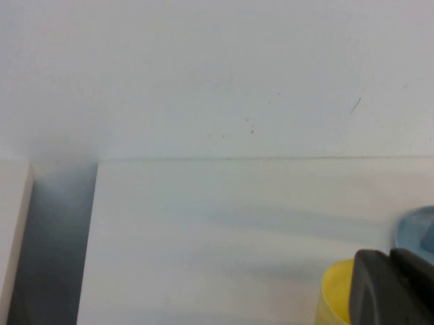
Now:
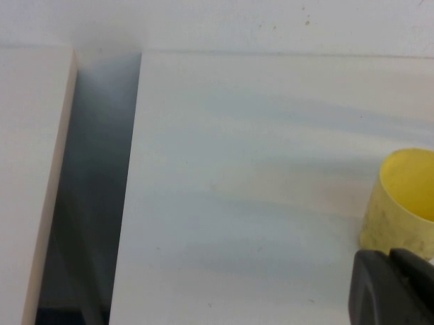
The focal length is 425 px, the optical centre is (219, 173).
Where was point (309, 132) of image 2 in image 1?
[259, 236]
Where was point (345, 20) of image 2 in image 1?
[285, 128]
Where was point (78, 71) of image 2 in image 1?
[35, 181]
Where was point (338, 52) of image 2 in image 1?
[282, 155]
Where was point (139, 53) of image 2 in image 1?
[95, 163]
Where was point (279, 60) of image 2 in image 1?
[229, 165]
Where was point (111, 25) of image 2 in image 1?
[67, 140]
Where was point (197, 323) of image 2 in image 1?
out of view
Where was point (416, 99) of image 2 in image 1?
[356, 198]
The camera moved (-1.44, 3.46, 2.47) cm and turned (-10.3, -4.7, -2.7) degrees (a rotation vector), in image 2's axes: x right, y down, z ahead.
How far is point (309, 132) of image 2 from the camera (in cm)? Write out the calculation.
Same point in image 1: (259, 236)
Lens distortion: small
With the camera's turn undone = (259, 236) rotated by (10.3, 4.7, 2.7) degrees = (293, 162)
Parallax in y = 162 - 132 = 30 px
Pixels from centre = 162 - 173 = -11 px
Depth = (focal length * move down - pixels from centre * move ahead) / parallax = (425 * 3.46 - (-11) * 2.47) / 30 = (1470.5 - (-27.17)) / 30 = 1497.67 / 30 = 49.9 cm
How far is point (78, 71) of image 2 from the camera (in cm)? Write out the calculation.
Same point in image 1: (35, 181)
Lens distortion: small
With the camera's turn undone = (35, 181) rotated by (10.3, 4.7, 2.7) degrees = (74, 97)
Parallax in y = 97 - 71 = 26 px
Pixels from centre = 97 - 173 = -76 px
Depth = (focal length * move down - pixels from centre * move ahead) / parallax = (425 * 3.46 - (-76) * 2.47) / 26 = (1470.5 - (-187.72)) / 26 = 1658.22 / 26 = 63.8 cm
